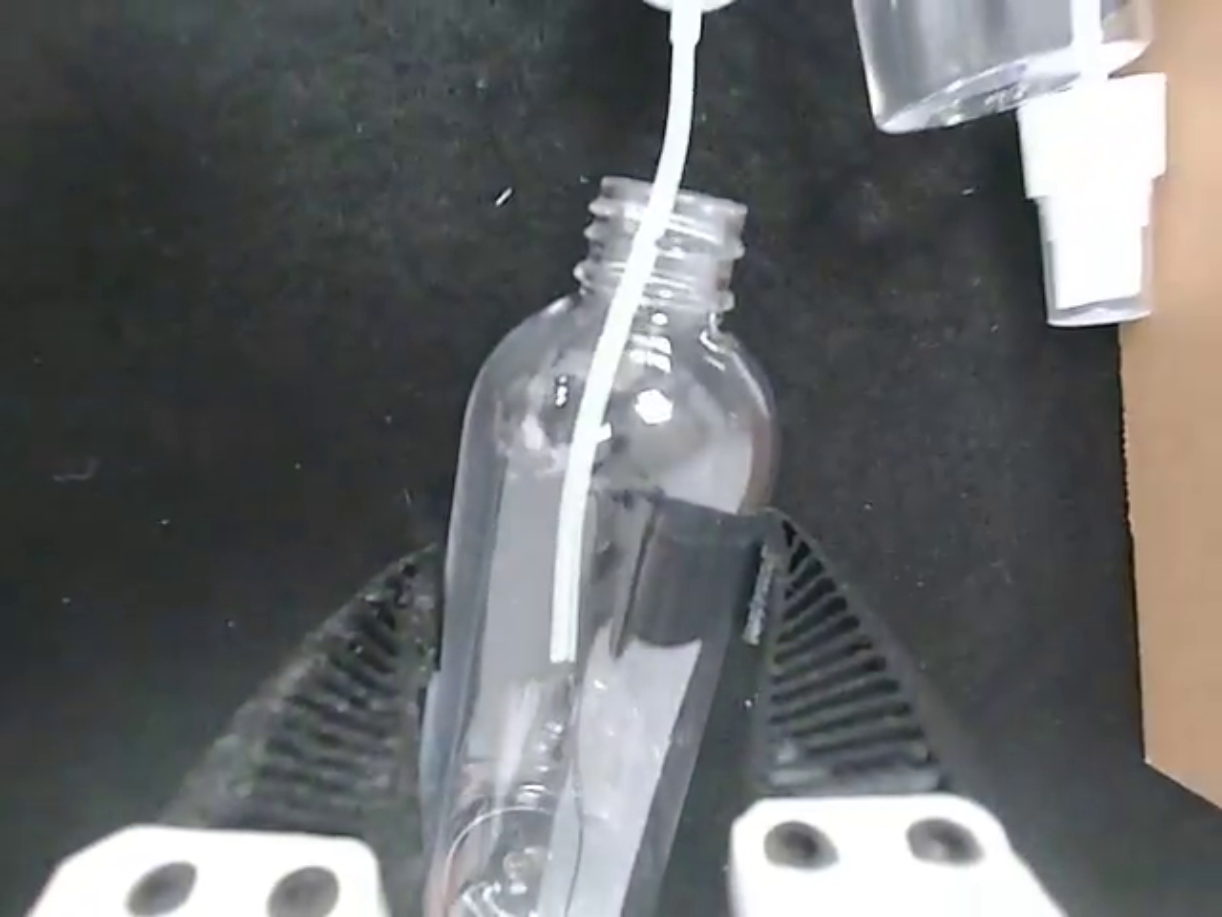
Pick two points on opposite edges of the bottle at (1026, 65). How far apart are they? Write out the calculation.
True size ≈ 4.5 cm
Edges: (865, 65), (1123, 65)
Size in the image = 1123 − 865 = 258 px
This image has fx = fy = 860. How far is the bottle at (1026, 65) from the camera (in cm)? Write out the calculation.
Depth = focal length × true size / size in the image = 860 × 4.5 / 258 = 15.0 cm
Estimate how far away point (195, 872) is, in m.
0.074
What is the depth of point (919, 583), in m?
0.167
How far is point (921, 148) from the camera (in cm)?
16.0
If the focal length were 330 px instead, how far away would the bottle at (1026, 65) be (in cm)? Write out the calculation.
Depth = focal length × true size / size in the image = 330 × 4.5 / 258 = 5.8 cm
